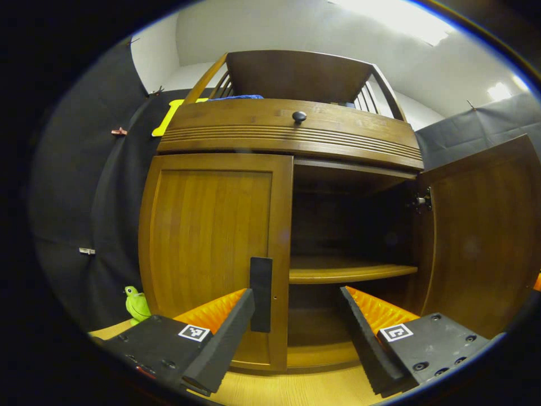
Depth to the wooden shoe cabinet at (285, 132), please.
Around 0.309 metres.

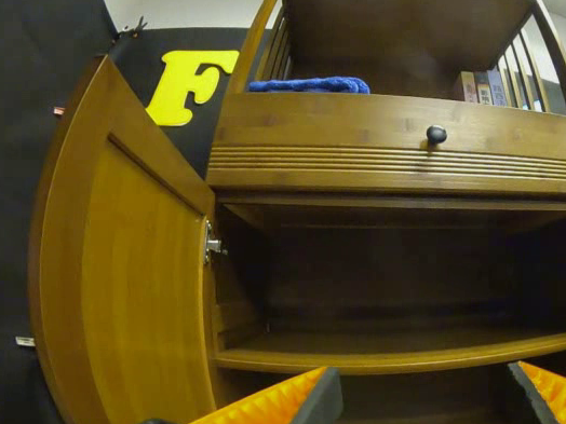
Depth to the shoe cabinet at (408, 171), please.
Around 0.397 metres.

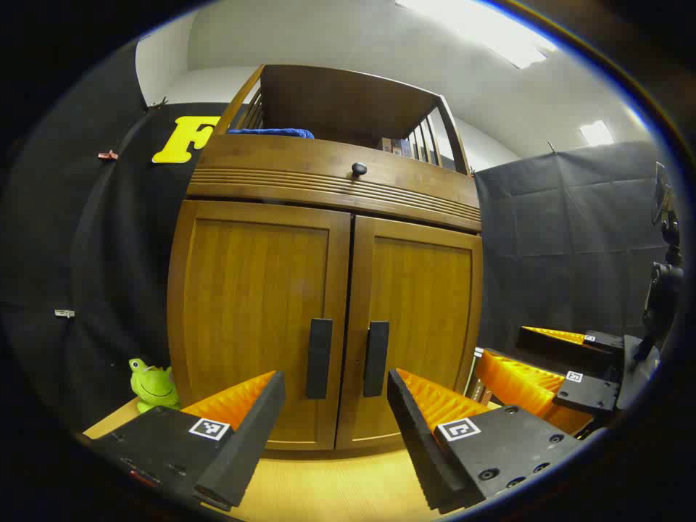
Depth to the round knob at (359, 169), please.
Around 0.365 metres.

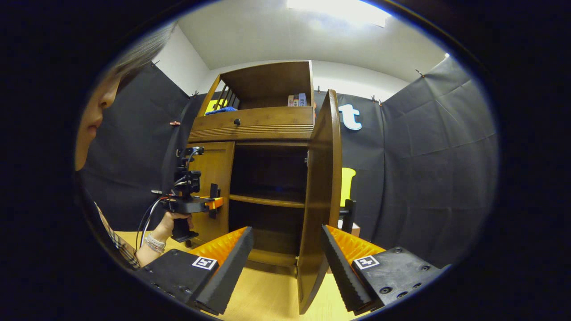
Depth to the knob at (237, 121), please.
Around 0.508 metres.

